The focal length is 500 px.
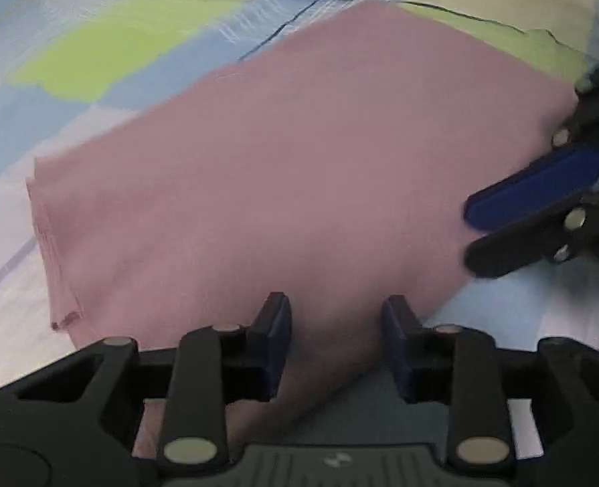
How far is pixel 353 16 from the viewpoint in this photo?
0.287 metres

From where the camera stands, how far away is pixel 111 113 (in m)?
0.290

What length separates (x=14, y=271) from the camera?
20.2cm

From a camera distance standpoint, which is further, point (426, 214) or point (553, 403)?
point (426, 214)

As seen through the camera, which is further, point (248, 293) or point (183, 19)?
point (183, 19)

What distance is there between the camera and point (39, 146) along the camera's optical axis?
27.3 centimetres

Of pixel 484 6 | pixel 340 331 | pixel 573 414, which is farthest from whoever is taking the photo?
pixel 484 6

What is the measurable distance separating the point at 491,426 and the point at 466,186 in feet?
0.449

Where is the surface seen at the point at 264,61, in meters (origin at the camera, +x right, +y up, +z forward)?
(-0.021, 0.101, 0.266)

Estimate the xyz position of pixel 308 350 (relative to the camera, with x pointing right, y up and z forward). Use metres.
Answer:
(0.003, -0.034, 0.156)

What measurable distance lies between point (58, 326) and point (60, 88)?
22.3 centimetres

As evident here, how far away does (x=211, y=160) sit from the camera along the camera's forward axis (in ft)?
0.700

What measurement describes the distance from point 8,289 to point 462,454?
203 millimetres

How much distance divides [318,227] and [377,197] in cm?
2.6

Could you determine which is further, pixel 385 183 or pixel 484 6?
pixel 484 6

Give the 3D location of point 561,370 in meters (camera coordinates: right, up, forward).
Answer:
(0.047, -0.024, 0.080)

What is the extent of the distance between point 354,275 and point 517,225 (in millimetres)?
57

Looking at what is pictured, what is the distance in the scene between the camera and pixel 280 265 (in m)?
0.173

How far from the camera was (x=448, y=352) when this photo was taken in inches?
4.06

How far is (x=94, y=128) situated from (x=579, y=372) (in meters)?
0.283

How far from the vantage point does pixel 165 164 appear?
215mm

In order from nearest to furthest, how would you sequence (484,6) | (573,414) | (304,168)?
1. (573,414)
2. (304,168)
3. (484,6)

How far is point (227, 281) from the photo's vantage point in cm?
17.1
